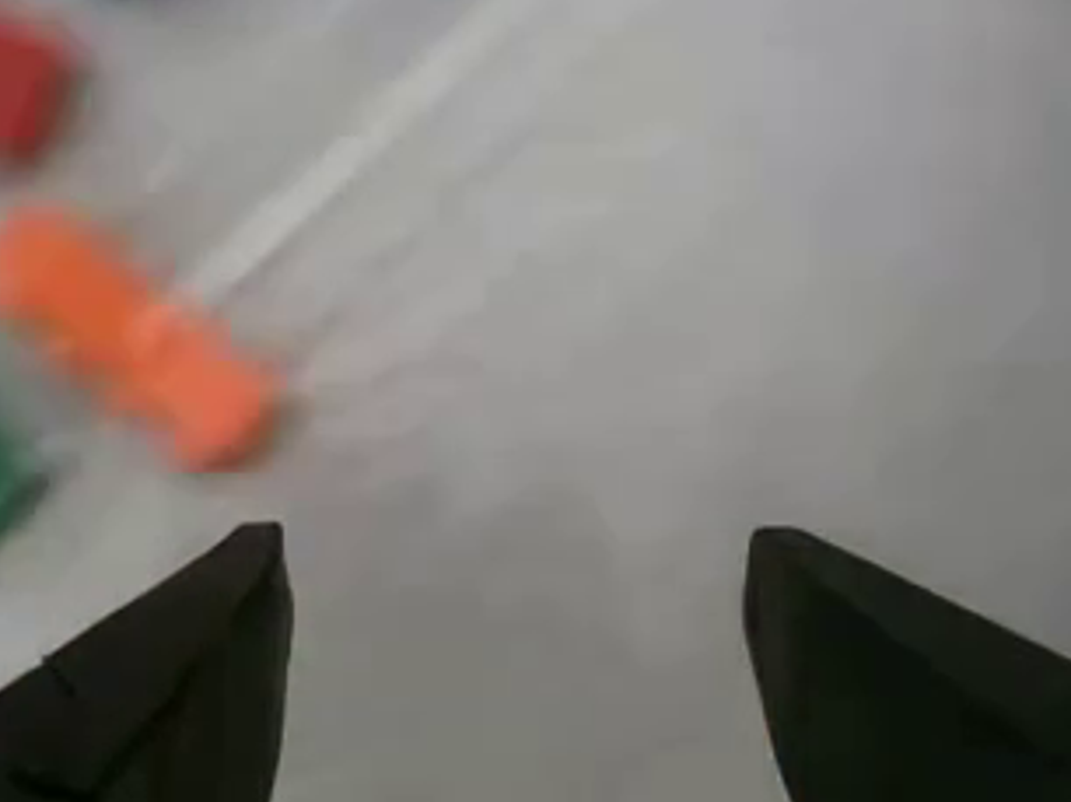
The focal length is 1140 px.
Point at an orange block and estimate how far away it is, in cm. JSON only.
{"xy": [131, 344], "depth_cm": 22.1}
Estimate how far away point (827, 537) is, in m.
0.253
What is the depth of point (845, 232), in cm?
26.0
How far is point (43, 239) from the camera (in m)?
0.224
